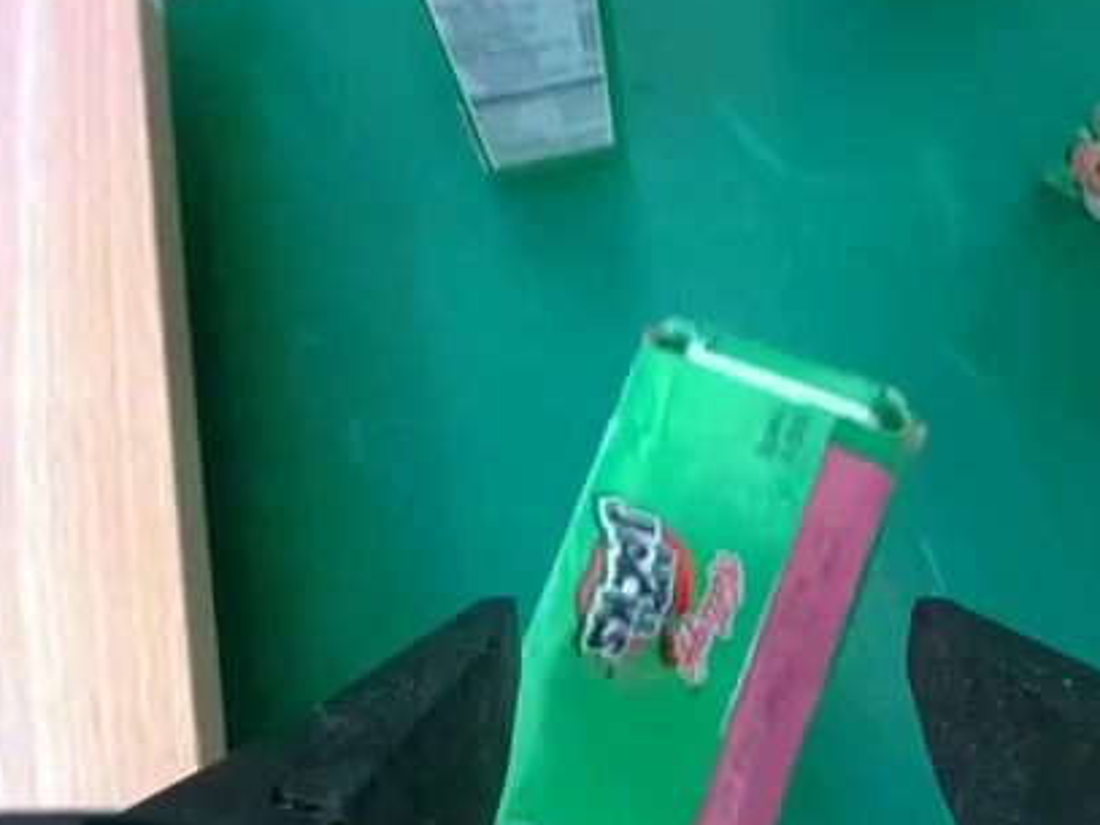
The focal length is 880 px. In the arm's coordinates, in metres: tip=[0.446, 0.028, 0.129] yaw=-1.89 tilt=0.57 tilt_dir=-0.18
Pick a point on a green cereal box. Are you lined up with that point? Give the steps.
Green cereal box: pixel (698, 596)
Spot straight below the gripper: (718, 638)
Error right in the picture ≈ -0.002 m
Error up in the picture ≈ 0.006 m
Picture right, in the arm's axes = (cos(yaw), sin(yaw)) = (cos(-1.89), sin(-1.89)) = (-0.314, -0.949)
Picture up, in the arm's axes = (-sin(yaw), cos(yaw)) = (0.949, -0.314)
Move = error right · picture right + error up · picture up = -0.002 · (-0.314, -0.949) + 0.006 · (0.949, -0.314) = (0.006, 0.000) m
New position = tip + move = (0.446, 0.028) + (0.006, 0.000) = (0.452, 0.028) m
Distance to move = √(0.006² + 0.000²) = 0.006 m
Lined up (within 0.02 m)? 0.006 < 0.02, so yes
